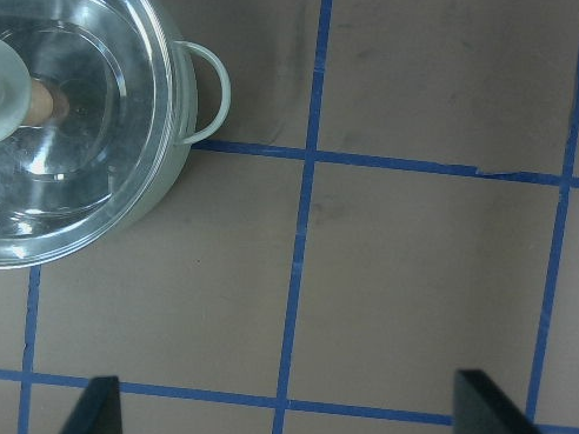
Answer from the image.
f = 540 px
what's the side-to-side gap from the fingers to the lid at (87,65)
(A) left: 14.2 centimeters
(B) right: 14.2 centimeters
A
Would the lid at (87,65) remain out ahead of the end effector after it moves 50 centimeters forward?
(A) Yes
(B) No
B
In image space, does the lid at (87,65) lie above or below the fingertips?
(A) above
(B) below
A
